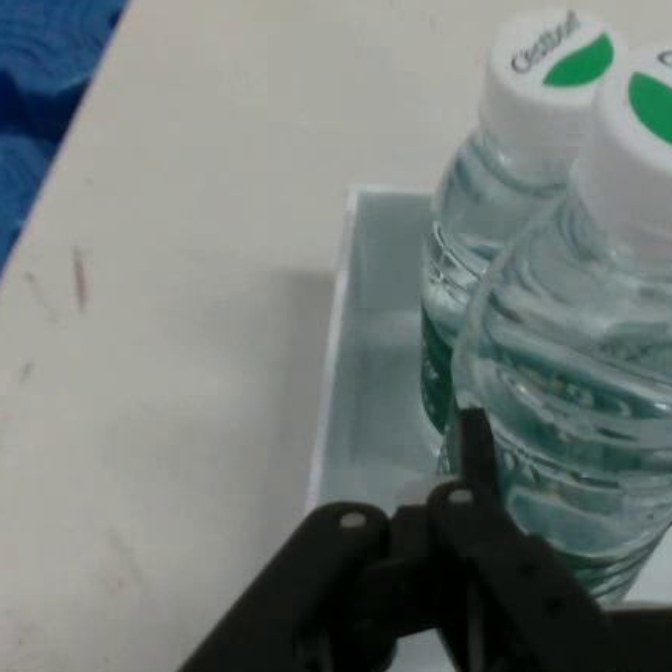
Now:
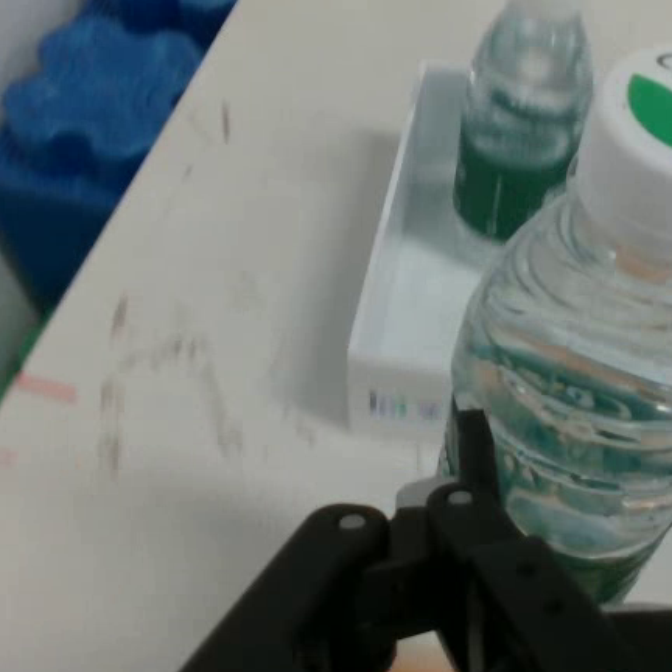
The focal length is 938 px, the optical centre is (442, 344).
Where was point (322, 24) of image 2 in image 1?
[213, 110]
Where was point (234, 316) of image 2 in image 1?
[103, 612]
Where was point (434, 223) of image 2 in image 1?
[398, 411]
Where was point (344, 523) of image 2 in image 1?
on the gripper
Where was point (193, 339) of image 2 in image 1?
[41, 664]
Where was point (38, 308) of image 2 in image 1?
out of view
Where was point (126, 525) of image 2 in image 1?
out of view
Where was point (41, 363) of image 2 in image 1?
out of view
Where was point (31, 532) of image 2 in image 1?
out of view
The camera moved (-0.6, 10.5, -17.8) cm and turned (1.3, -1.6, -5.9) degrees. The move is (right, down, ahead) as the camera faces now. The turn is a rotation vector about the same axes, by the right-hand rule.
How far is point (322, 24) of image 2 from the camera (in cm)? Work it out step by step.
Same point in image 1: (213, 110)
Lens distortion: small
With the camera's turn undone = (213, 110) rotated by (-1.3, 1.6, 5.9) degrees = (266, 113)
Parallax in y = 113 - 24 = 89 px
Pixels from centre = 113 - 344 = -231 px
Depth = (focal length * move down - pixels from centre * move ahead) / parallax = (938 * 10.5 - (-231) * (-17.8)) / 89 = (9849 - 4111.8) / 89 = 5737.2 / 89 = 64.5 cm
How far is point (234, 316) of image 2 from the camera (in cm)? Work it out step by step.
Same point in image 1: (103, 612)
Lens distortion: small
With the camera's turn undone = (103, 612) rotated by (-1.3, 1.6, 5.9) degrees = (104, 597)
Parallax in y = 597 - 316 = 281 px
Pixels from centre = 597 - 344 = 253 px
Depth = (focal length * move down - pixels from centre * move ahead) / parallax = (938 * 10.5 - 253 * (-17.8)) / 281 = (9849 - (-4503.4)) / 281 = 14352.4 / 281 = 51.1 cm
